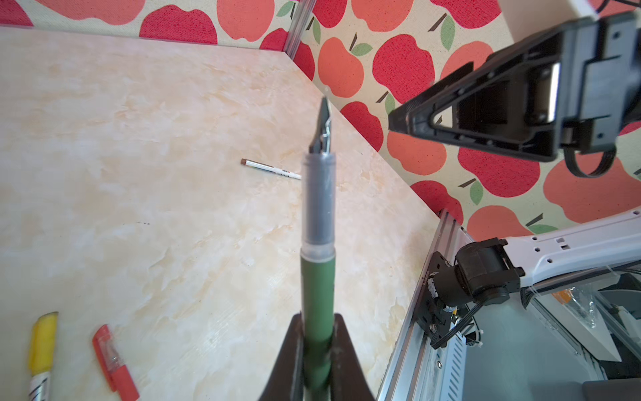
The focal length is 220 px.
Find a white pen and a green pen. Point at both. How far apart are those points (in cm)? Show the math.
White pen: pixel (245, 162), depth ≈ 39.7 cm
Green pen: pixel (319, 160), depth ≈ 6.3 cm
Gap in the image plane ≈ 13.3 cm
Depth gap = 39.7 − 6.3 = 33.4 cm
Total distance = √(gap in the image plane² + depth gap²) = √(13.3² + 33.4²) = 36.0 cm
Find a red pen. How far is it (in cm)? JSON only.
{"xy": [114, 368], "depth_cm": 19.5}
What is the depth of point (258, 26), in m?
0.670
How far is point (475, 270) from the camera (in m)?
0.372
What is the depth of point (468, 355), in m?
0.413
